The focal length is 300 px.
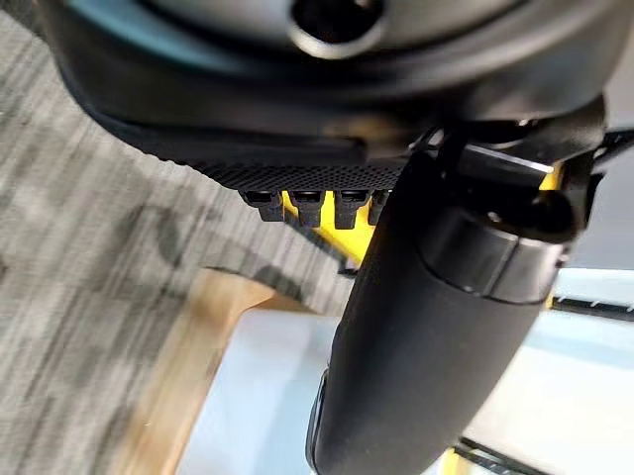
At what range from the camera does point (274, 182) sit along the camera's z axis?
0.098 metres

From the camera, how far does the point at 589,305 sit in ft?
2.081

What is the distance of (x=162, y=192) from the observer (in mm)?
596

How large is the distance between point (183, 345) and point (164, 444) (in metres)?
0.163

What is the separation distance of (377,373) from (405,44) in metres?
0.065

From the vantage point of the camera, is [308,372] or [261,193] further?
[308,372]

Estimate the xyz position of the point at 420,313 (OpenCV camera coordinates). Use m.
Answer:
(0.018, 0.013, 0.060)

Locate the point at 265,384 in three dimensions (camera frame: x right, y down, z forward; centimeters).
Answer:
(-9.5, 19.6, 43.2)

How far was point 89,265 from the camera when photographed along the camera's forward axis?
0.524 metres

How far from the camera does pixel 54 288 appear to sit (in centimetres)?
49.1

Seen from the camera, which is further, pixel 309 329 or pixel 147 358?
pixel 147 358

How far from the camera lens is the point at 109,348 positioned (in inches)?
22.12

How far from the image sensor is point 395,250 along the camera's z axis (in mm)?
61

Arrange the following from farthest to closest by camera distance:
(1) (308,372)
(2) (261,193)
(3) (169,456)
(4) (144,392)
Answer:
(4) (144,392) > (3) (169,456) > (1) (308,372) > (2) (261,193)

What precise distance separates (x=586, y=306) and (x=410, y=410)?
77.1 cm

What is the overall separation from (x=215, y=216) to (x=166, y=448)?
0.449 meters

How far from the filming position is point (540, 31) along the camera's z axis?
38 mm

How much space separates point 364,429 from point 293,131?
76mm

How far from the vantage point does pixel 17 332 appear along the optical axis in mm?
461

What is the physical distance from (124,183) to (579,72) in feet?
2.159

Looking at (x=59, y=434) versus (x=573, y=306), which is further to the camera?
(x=573, y=306)

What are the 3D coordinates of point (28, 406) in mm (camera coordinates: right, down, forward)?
(-497, 258, 481)

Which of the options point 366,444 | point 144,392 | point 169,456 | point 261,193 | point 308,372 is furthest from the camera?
point 144,392
